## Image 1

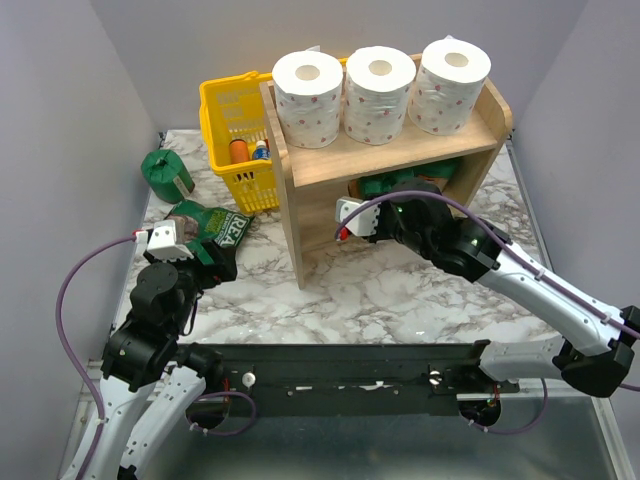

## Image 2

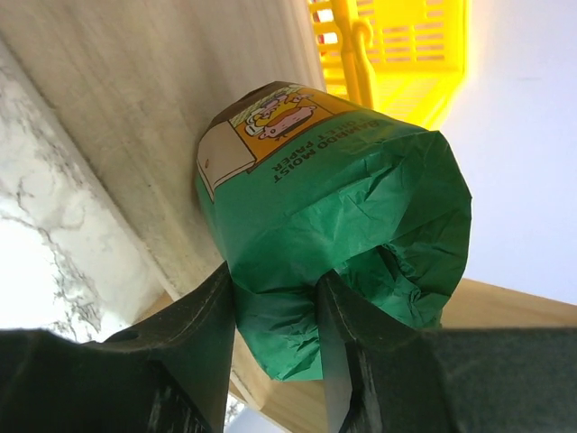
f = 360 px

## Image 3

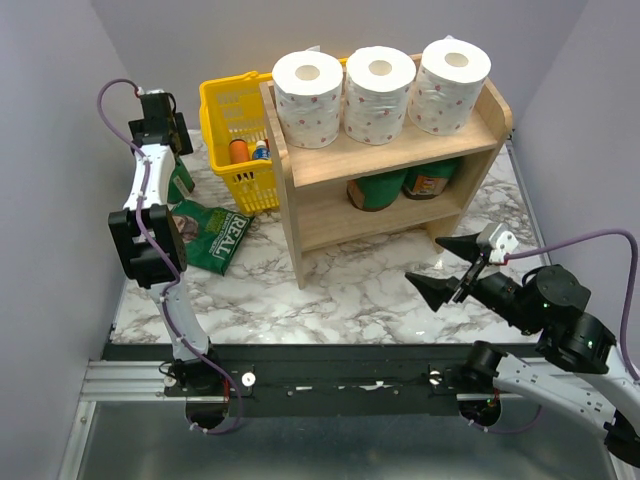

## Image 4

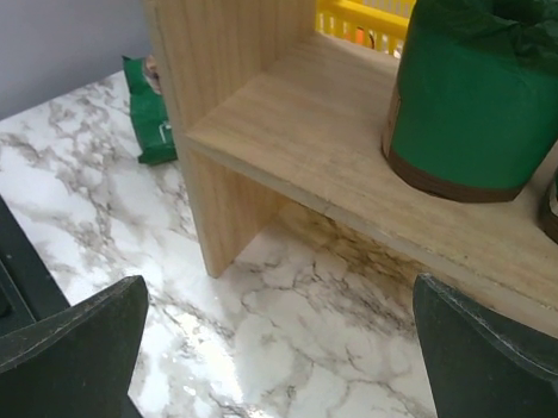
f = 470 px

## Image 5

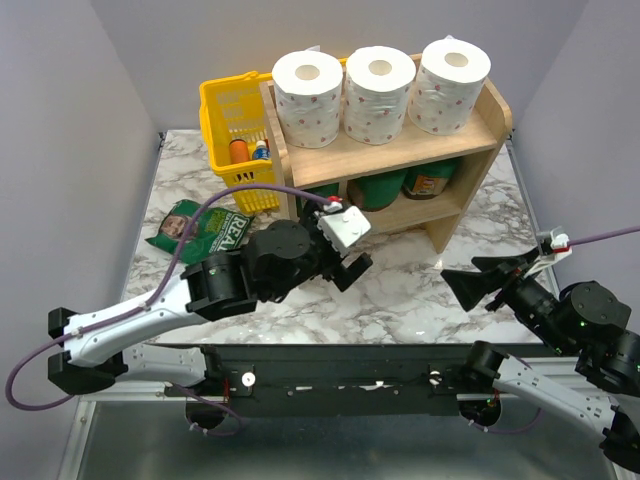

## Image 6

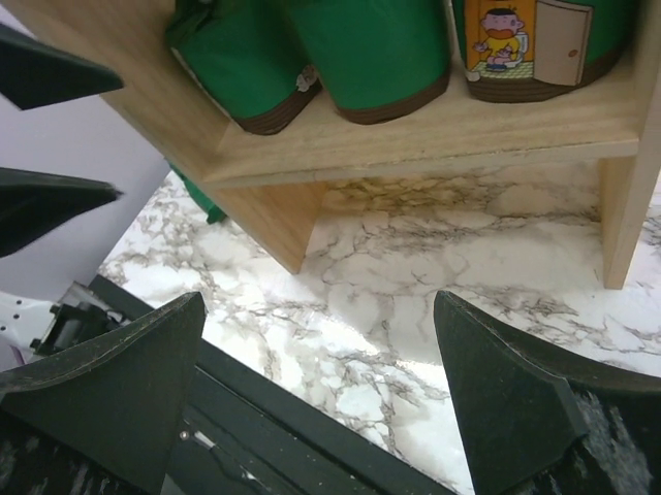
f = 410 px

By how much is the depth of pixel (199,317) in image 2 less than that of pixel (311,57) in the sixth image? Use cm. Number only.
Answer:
23.3
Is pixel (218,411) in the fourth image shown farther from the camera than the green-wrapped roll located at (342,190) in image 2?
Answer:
Yes.
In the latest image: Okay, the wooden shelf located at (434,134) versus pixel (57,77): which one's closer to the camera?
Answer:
pixel (57,77)
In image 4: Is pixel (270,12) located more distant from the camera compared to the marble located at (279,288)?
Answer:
No.
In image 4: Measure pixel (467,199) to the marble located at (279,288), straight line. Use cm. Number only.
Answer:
26.7
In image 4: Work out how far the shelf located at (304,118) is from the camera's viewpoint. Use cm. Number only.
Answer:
39.0
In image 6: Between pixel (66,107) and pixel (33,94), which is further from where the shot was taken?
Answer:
pixel (66,107)
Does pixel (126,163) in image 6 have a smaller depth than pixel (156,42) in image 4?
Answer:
No.
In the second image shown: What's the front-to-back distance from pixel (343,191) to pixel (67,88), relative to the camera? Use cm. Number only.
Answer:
3.6
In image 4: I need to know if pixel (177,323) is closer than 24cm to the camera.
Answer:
No.
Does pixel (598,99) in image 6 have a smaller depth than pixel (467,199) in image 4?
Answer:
Yes.
